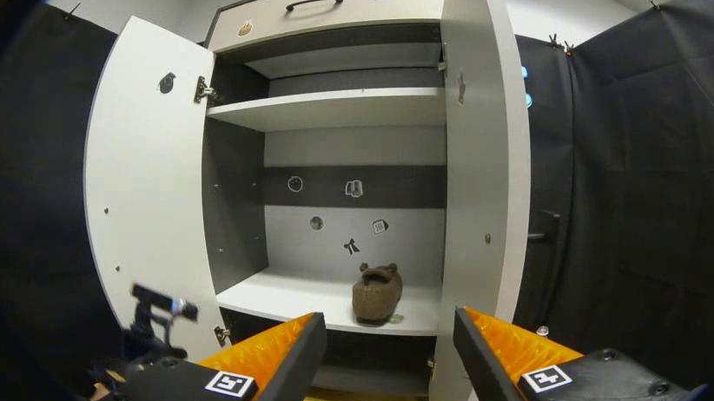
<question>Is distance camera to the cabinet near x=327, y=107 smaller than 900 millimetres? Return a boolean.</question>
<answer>true</answer>
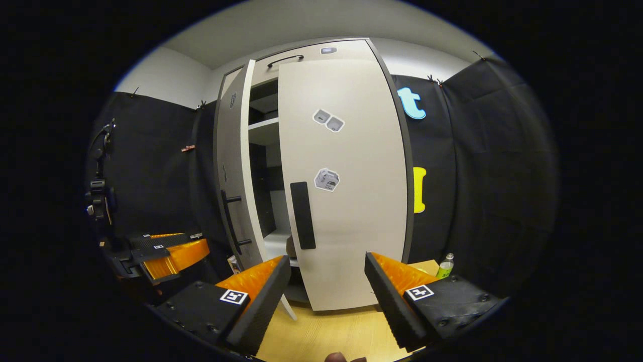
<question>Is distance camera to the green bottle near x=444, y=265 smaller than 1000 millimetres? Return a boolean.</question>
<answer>true</answer>
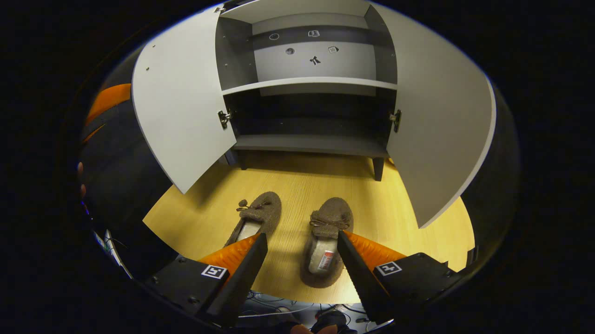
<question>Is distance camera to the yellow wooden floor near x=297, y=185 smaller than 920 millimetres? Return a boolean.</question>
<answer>true</answer>
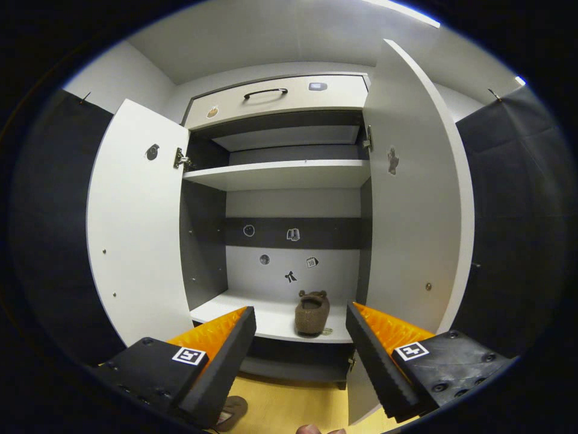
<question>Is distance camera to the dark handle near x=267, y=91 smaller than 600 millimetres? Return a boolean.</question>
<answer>true</answer>
